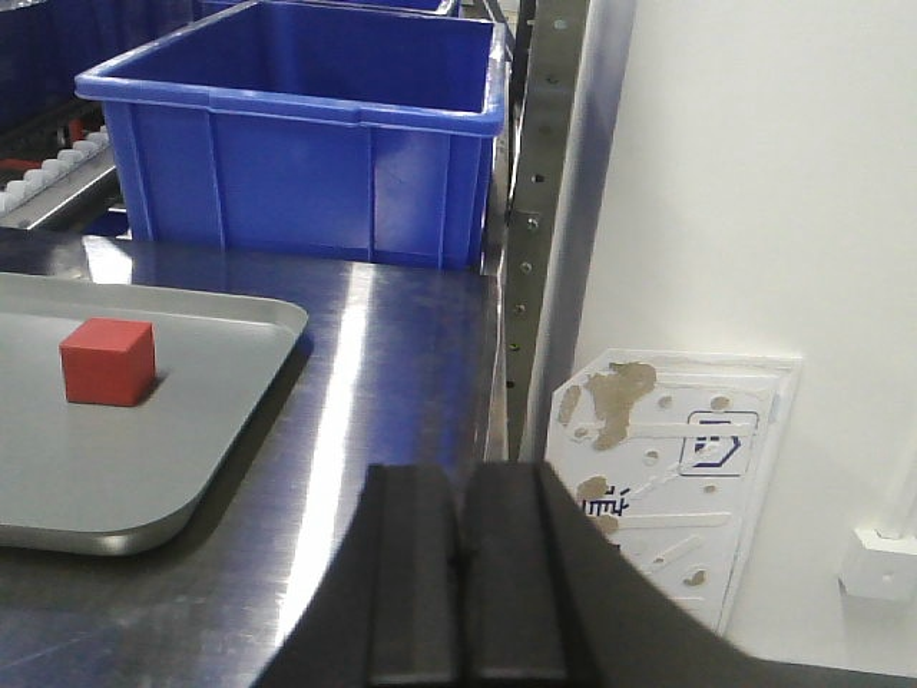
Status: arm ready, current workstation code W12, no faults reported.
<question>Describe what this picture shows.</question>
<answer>A red block sits on a grey metal tray on a shiny metal surface, with a blue plastic bin behind it, a white panel on the right and dark gripper fingers at the bottom.</answer>
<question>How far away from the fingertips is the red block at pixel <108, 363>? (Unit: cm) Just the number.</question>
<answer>30.3</answer>
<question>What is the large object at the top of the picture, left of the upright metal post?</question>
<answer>It is a blue plastic bin.</answer>
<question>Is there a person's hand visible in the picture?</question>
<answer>No, there isn't.</answer>
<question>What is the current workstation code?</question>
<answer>W12</answer>
